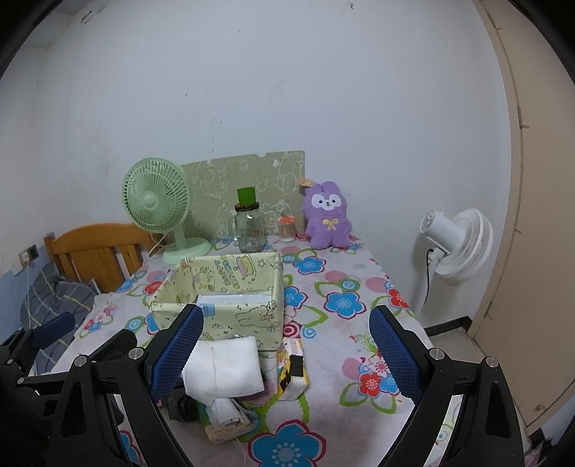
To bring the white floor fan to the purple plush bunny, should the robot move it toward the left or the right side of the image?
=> left
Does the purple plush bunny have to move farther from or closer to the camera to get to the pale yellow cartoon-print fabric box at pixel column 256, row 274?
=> closer
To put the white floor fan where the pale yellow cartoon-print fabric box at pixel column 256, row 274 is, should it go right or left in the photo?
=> left
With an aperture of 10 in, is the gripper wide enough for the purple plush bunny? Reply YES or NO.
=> YES
